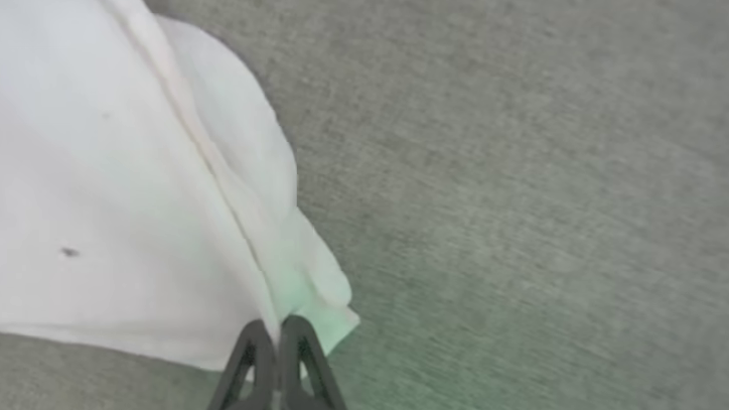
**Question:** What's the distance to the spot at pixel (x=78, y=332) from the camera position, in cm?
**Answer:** 10.9

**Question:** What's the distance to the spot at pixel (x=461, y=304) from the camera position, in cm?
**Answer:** 12.3

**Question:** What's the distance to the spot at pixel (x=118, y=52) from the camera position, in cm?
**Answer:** 11.0

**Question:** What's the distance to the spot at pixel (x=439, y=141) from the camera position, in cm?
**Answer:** 12.9

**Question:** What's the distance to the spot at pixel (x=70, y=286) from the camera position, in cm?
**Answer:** 10.9

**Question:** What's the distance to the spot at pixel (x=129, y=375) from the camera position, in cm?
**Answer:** 11.0

